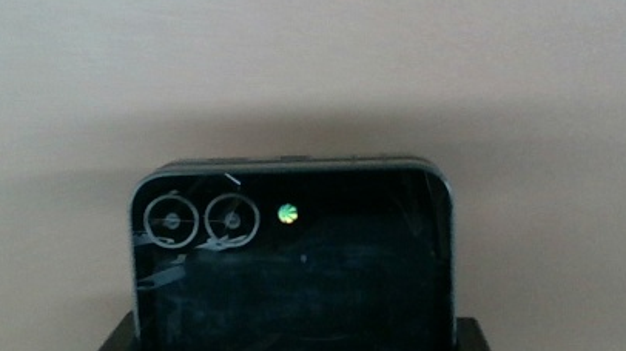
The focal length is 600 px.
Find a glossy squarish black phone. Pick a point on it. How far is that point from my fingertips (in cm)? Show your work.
Where the fingertips would meet: pixel (301, 338), depth ≈ 16.4 cm
Glossy squarish black phone: pixel (295, 284), depth ≈ 13.0 cm
Forward = object depth - fingertip depth = 13.0 - 16.4 = -3.4 cm
Right of the fingertips ≈ 0.1 cm
Down from the fingertips ≈ -2.5 cm
Distance = √(forward² + right² + down²) = √((-3.4)² + 0.1² + (-2.5)²) = 4.2 cm
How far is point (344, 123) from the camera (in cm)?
20.4
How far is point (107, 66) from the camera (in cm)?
19.1
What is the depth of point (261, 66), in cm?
19.8
